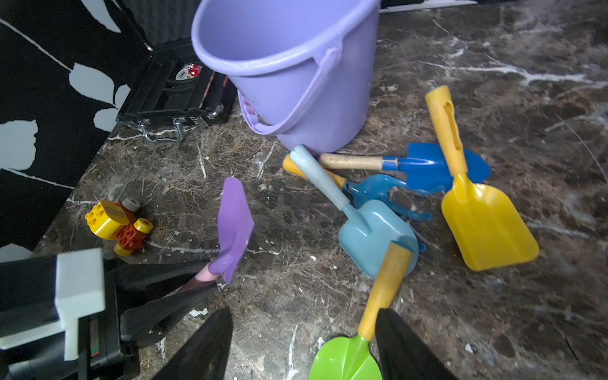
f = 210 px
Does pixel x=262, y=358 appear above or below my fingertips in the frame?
below
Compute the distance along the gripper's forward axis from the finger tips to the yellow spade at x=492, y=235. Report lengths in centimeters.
13.1
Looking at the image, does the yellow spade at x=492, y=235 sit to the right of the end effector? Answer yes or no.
yes
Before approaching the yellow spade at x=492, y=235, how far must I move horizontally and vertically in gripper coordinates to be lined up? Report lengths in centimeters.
21.1 to the right, then 5.4 down
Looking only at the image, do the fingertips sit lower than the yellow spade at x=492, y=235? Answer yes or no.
yes
